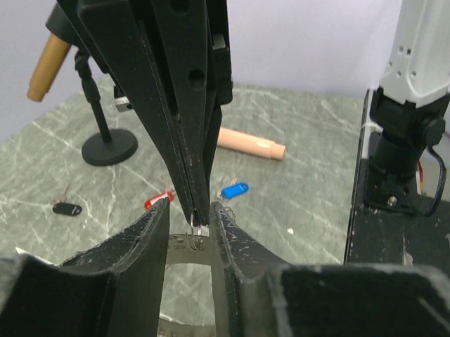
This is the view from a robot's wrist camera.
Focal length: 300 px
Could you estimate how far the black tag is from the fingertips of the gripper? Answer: Distance from the claw tips to the black tag is estimated at 15.9 inches.
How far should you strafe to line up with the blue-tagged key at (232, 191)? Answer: To be in line with the blue-tagged key at (232, 191), the fingertips should slide 2.1 inches right.
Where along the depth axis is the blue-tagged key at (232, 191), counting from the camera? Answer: The distance between the lens and the blue-tagged key at (232, 191) is 19.2 inches.
